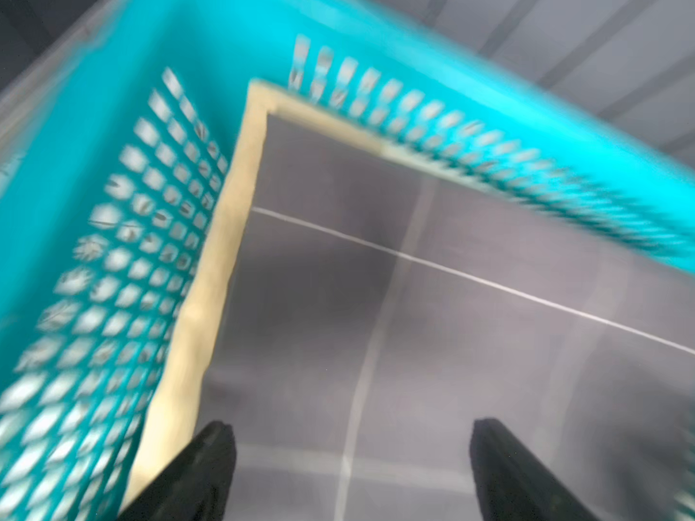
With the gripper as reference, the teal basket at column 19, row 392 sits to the left.
